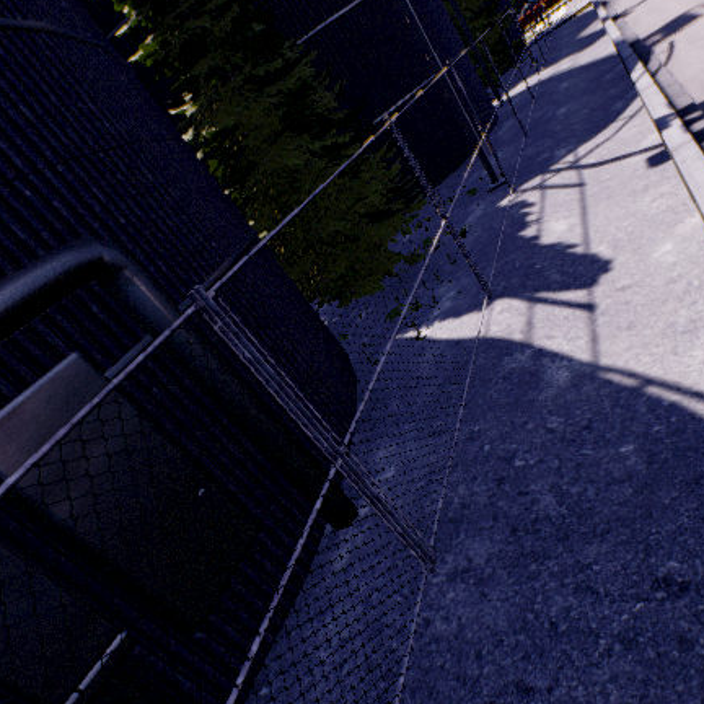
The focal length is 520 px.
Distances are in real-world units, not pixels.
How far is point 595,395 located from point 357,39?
1630 cm

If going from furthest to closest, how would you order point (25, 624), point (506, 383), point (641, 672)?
point (506, 383)
point (25, 624)
point (641, 672)

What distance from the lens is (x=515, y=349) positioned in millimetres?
6997

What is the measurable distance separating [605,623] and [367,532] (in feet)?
9.19

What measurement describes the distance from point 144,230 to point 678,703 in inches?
245

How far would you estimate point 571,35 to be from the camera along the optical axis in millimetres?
31948

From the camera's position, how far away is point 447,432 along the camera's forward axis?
6.27m

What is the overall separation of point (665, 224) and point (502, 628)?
673 centimetres

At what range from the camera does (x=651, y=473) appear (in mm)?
4393

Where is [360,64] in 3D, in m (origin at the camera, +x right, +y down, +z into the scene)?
(0.36, -9.19, 18.06)

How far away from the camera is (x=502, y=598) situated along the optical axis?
391 cm

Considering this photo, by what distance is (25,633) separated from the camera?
11.5 feet

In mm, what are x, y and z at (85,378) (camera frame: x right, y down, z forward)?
(-2165, 250, 4364)

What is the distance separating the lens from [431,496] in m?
5.47

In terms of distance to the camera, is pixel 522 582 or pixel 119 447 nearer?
pixel 522 582

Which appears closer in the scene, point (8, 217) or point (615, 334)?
point (8, 217)

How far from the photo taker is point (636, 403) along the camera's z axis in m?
5.19

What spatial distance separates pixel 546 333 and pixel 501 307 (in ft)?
4.10

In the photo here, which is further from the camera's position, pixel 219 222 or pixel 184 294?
pixel 219 222

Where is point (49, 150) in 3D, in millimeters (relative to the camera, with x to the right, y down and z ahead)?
(-2881, -1882, 5378)

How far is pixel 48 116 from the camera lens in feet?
18.4

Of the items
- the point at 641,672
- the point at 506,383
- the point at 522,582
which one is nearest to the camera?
the point at 641,672

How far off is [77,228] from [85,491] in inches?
102
